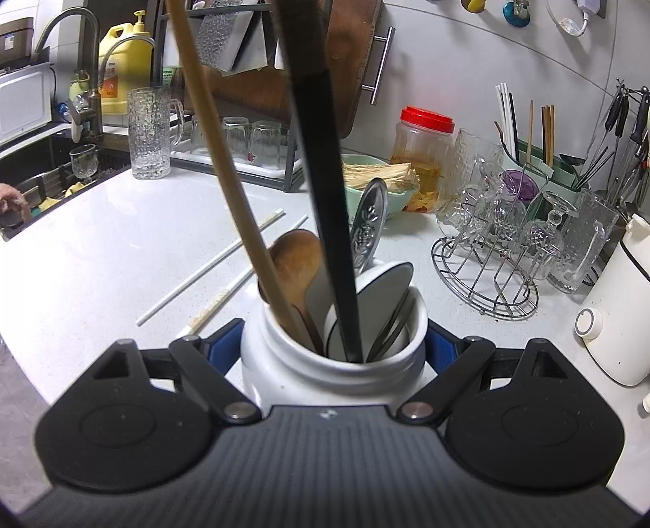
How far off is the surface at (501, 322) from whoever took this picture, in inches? about 11.9 inches
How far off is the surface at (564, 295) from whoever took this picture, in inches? about 14.4 inches
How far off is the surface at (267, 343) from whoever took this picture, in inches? about 3.7 inches
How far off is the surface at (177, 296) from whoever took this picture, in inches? about 10.3 inches
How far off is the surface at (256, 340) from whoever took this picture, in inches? about 3.9 inches
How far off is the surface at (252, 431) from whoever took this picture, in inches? about 1.9 inches
